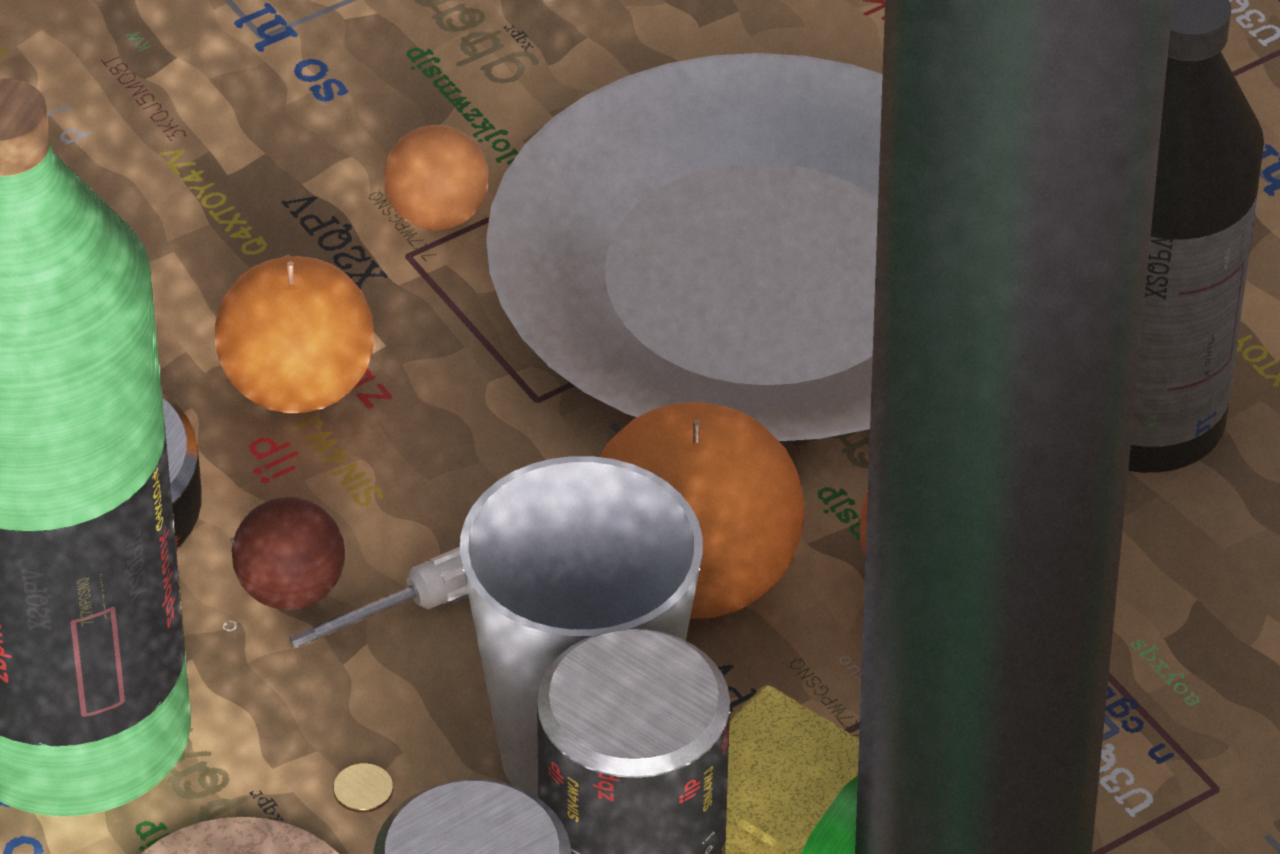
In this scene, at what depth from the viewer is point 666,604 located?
172.5 cm

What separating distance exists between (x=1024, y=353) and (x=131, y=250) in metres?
0.43

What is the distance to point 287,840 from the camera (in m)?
1.79

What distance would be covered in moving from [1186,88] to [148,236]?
1.491ft

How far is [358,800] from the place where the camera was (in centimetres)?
180.8

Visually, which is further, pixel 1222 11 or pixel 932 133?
pixel 1222 11

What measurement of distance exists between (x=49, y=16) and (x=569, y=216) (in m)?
0.26

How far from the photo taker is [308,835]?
1.79 metres

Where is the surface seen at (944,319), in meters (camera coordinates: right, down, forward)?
(0.082, -0.029, 1.328)

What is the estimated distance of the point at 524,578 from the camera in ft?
5.90

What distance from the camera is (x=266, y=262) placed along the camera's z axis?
192.9cm

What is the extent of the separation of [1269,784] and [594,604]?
0.845ft

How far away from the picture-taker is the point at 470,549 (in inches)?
68.81

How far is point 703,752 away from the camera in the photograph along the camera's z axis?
5.492ft

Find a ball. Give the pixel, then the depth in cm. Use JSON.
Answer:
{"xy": [288, 553], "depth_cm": 184.4}

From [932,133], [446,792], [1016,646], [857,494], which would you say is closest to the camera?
[932,133]

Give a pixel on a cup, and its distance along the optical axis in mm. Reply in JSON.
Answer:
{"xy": [570, 576], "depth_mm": 1806}

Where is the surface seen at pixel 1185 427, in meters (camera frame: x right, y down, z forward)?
(0.211, 0.000, 1.911)

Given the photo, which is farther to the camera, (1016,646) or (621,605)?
(621,605)
